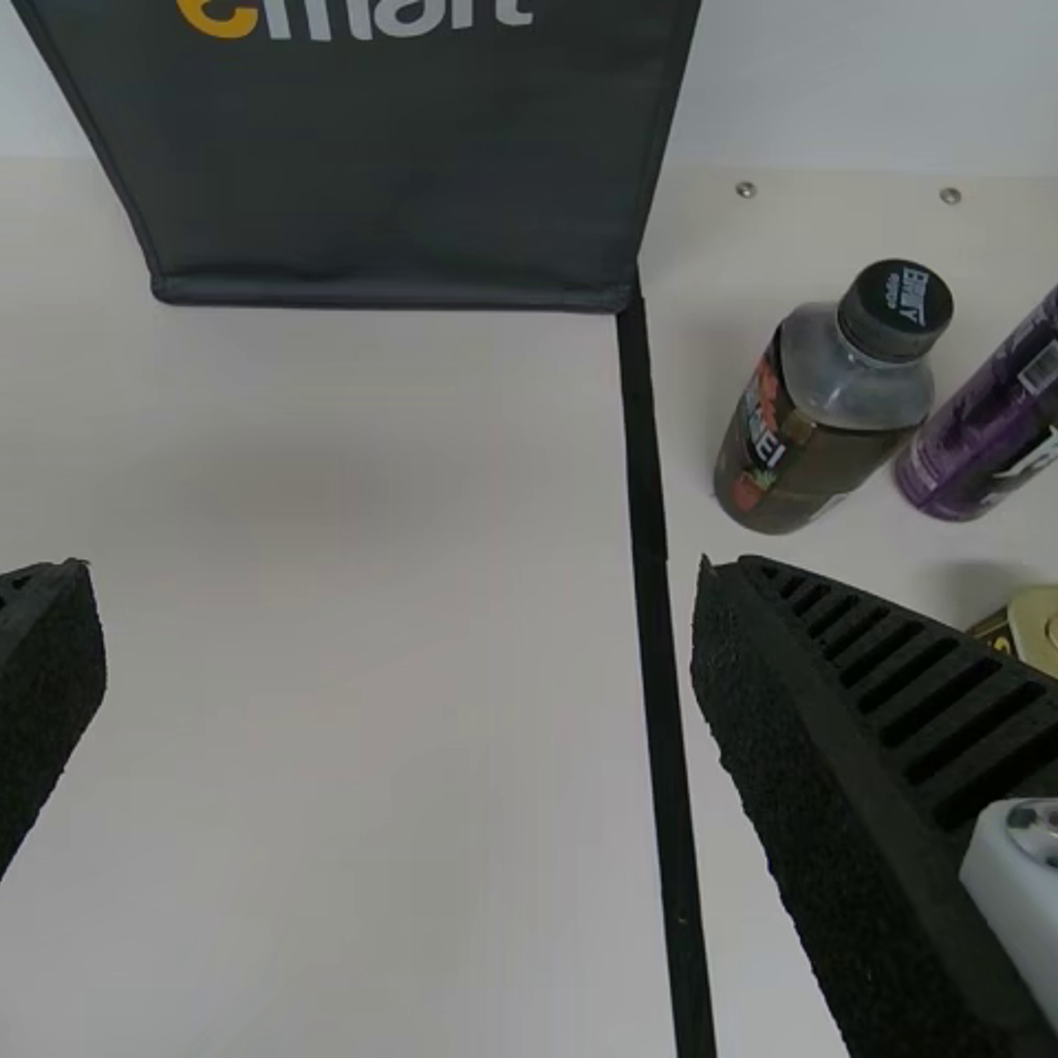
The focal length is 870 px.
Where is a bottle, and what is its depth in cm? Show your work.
Position in the image: (838, 395)
Edges: (774, 335), (892, 453)
Size in the image = √((892 − 774)² + (453 − 335)²) = 167 px
Actual size ≈ 7.6 cm
Distance = focal length × actual size / size in the image = 870 × 7.6 / 167 = 39.6 cm
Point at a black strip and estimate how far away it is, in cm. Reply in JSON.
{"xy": [638, 386], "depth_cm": 52.4}
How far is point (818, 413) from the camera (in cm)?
37.5
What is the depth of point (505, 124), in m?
0.43
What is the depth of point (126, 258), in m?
0.56
